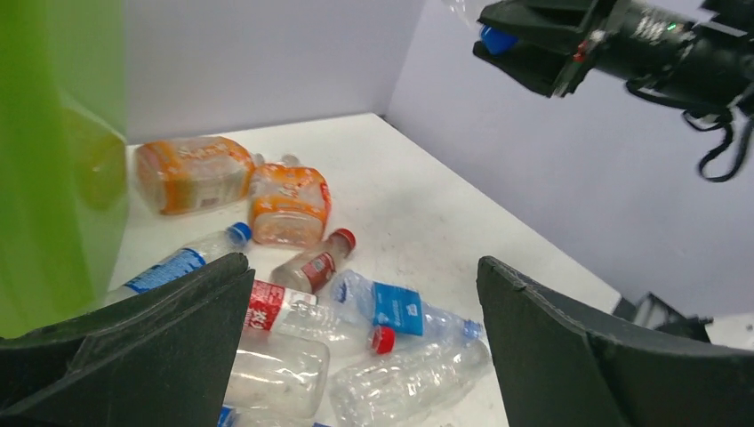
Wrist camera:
In the horizontal range covered by the label seen at <184, 261> and the bottle seen at <305, 273>, is the label seen at <184, 261> at the right or left end?
Left.
If a sheet were pulled sideways across the picture so it covered the label seen at <184, 261> before the bottle seen at <305, 273>, which side would it come from, right or left?
Left.
